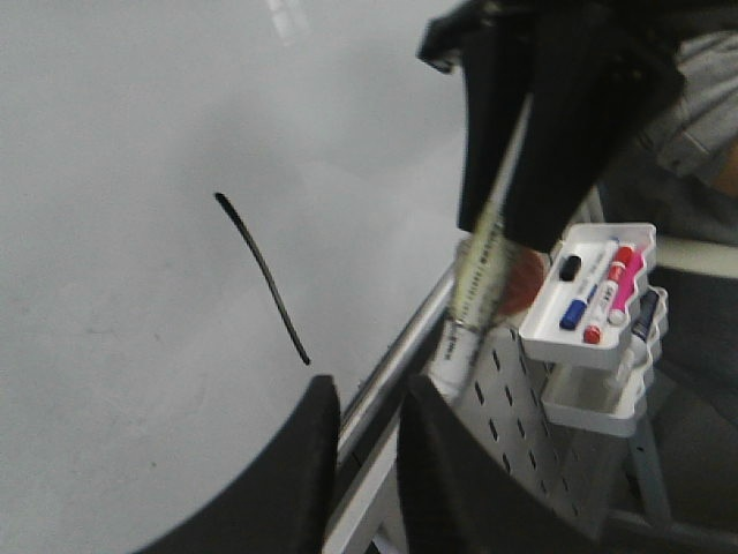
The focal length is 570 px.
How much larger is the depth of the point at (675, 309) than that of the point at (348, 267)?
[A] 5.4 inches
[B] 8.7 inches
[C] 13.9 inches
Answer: [C] 13.9 inches
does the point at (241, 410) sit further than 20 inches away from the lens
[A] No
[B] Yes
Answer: [A] No
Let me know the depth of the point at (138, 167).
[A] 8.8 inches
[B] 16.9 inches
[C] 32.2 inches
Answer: [A] 8.8 inches
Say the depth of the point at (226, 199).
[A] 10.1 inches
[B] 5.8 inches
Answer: [A] 10.1 inches
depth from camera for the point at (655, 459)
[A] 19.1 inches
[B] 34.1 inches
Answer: [B] 34.1 inches
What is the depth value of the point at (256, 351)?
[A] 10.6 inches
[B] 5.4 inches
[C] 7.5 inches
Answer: [A] 10.6 inches
